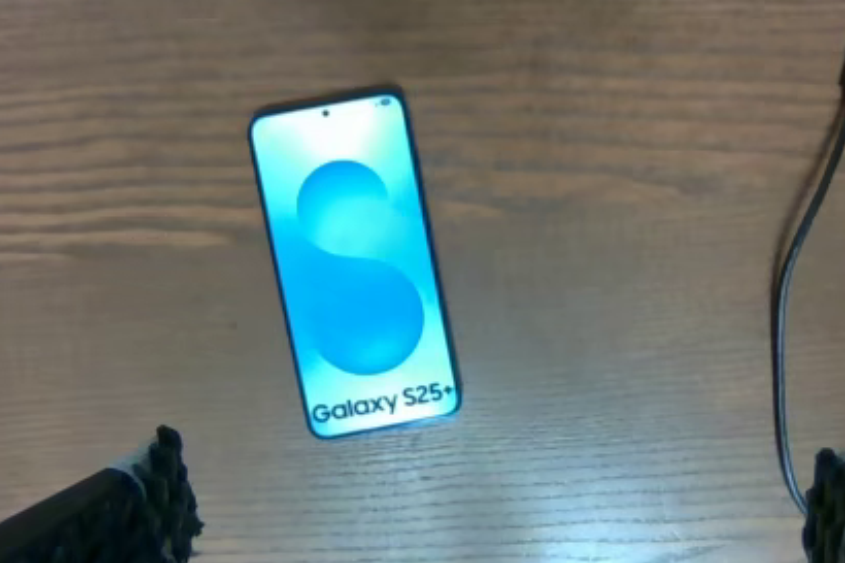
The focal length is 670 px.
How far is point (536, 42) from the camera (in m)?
0.33
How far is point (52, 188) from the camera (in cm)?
31.7
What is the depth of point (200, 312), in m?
0.32
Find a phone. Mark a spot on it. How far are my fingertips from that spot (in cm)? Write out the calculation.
Where the fingertips would meet: pixel (499, 495), depth ≈ 9.5 cm
Phone: pixel (328, 143), depth ≈ 31.3 cm
Ahead = object depth − fingertip depth = 31.3 − 9.5 = 21.8 cm
Right of the fingertips ≈ -8.2 cm
Down from the fingertips ≈ -8.8 cm
Total distance = √(ahead² + right² + down²) = √(21.8² + (-8.2)² + (-8.8)²) = 24.9 cm
